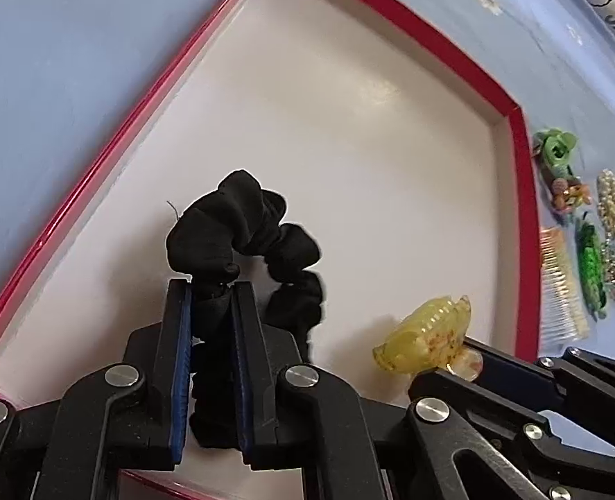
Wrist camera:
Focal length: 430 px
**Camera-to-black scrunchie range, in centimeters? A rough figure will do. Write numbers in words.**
thirteen centimetres

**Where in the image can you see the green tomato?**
green tomato not visible

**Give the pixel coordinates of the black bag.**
black bag not found

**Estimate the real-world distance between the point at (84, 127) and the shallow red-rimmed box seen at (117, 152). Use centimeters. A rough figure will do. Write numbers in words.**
three centimetres

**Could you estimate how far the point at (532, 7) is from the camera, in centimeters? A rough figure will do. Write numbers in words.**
forty-nine centimetres

